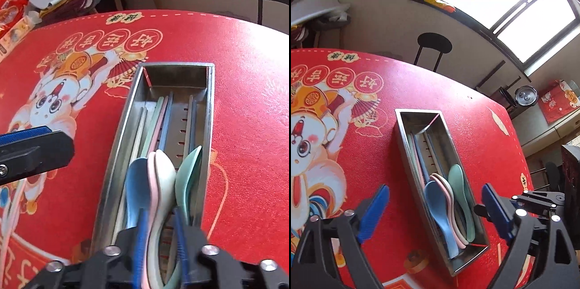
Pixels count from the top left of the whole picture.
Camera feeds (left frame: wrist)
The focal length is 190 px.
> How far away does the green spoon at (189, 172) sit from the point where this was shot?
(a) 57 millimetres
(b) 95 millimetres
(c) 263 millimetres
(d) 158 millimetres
d
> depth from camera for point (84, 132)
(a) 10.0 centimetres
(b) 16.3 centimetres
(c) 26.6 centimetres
c
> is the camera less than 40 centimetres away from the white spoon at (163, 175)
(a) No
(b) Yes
b
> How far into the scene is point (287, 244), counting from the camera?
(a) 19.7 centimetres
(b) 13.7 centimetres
b
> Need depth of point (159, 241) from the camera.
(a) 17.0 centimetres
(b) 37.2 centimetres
a
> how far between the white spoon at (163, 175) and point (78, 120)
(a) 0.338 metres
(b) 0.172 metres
b
